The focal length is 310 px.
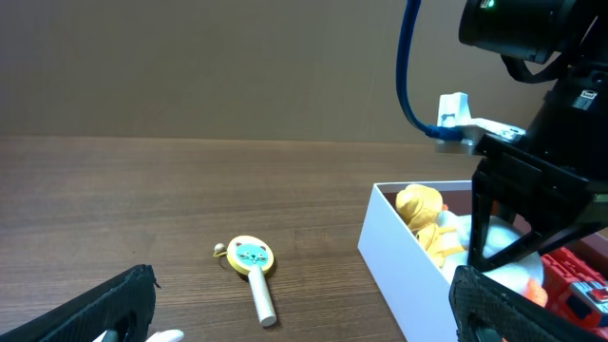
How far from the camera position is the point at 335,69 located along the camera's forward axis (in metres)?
0.572

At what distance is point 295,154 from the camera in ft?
1.879

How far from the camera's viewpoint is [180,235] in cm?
35.4

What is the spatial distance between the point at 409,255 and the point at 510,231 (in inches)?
3.00

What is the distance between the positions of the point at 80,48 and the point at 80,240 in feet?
1.067

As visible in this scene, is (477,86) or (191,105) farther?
(477,86)

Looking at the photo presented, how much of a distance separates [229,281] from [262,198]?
15.3 centimetres

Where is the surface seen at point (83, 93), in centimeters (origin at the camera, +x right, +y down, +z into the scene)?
(-37.2, -13.1, 51.0)

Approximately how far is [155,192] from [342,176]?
0.286m

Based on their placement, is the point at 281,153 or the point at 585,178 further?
the point at 281,153

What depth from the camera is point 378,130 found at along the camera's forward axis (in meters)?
0.654

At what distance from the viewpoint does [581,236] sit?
8.22 inches

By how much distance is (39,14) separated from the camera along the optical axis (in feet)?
1.468

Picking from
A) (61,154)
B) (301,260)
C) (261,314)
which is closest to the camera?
(261,314)

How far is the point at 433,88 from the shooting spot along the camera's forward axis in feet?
2.065

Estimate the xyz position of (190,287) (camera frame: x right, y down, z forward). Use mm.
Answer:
(-110, 110, 293)

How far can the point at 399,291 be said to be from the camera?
0.913ft
